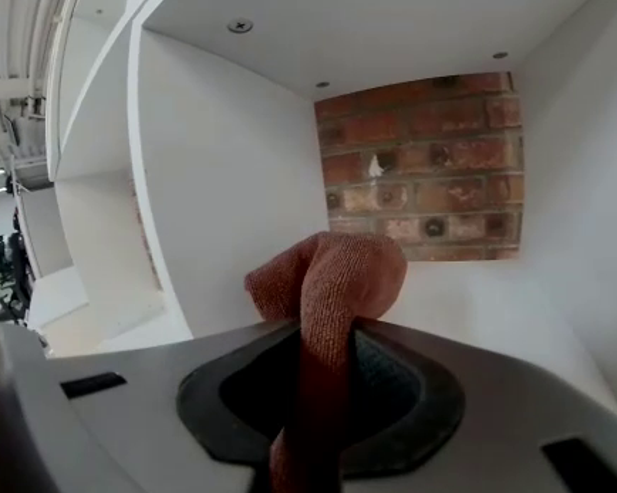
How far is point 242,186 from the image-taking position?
15.3cm

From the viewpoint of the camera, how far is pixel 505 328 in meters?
0.22

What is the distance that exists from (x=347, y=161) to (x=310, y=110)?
121 millimetres

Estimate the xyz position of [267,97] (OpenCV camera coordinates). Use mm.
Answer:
(-40, -134, 166)

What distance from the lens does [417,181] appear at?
302mm

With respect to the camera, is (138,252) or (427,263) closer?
(427,263)

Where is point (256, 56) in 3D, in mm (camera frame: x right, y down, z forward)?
(-42, -140, 122)

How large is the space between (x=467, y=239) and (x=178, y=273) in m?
0.38

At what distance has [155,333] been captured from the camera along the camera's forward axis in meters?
0.59

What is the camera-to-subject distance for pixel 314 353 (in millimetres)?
97

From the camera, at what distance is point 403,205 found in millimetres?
327

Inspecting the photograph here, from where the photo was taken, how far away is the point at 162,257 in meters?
0.11

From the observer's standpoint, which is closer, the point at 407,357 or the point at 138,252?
the point at 407,357

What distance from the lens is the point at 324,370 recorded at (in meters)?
0.10

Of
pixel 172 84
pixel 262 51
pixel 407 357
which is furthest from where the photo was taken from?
pixel 262 51

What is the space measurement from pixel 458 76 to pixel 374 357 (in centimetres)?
37.0

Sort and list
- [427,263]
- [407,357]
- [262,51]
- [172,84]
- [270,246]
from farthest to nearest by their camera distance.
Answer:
[427,263] > [270,246] > [262,51] > [172,84] > [407,357]

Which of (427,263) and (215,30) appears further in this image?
(427,263)

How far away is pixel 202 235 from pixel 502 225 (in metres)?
0.40

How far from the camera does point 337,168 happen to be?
13.82 inches

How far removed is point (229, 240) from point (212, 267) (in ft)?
0.07

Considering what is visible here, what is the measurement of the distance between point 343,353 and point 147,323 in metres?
0.82

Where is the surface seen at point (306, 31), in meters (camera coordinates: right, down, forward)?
(-0.004, -0.140, 0.099)
